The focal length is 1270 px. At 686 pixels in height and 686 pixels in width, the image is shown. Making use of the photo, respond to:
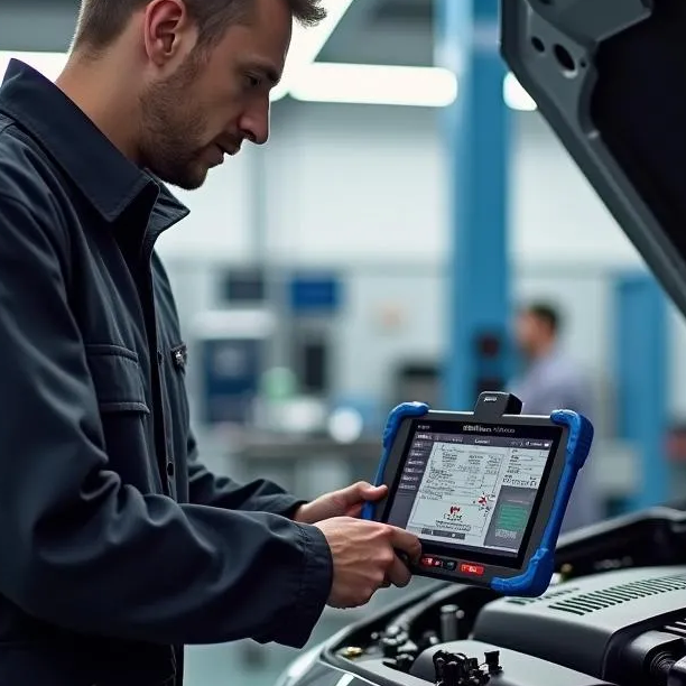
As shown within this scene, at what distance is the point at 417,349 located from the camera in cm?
1201

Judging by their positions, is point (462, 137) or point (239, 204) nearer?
point (462, 137)

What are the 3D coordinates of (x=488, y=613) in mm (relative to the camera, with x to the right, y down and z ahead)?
(195, 363, 1689)

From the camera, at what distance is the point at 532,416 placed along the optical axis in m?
1.45

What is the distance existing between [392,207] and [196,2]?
35.7ft

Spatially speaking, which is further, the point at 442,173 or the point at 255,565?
the point at 442,173

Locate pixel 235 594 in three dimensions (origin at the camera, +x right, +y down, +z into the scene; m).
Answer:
(-0.10, 0.25, 1.23)

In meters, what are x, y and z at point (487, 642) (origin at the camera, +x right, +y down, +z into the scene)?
(0.19, 0.39, 1.65)

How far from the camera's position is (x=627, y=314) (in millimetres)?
10852

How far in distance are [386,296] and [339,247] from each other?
65cm

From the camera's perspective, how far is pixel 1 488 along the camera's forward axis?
1141 millimetres

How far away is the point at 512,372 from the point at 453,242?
66 cm

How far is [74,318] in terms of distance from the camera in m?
1.28

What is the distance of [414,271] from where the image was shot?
1200 centimetres

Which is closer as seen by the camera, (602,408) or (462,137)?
(462,137)

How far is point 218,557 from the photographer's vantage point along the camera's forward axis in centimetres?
123

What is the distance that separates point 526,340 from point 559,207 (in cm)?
634

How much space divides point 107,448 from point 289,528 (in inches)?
8.2

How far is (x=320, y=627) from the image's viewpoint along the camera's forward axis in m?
6.07

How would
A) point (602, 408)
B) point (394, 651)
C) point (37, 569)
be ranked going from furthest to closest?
point (602, 408) > point (394, 651) > point (37, 569)

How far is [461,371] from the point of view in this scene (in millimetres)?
5539

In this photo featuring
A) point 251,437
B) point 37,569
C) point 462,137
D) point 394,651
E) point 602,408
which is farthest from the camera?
point 602,408

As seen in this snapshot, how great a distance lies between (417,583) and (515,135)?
260 inches
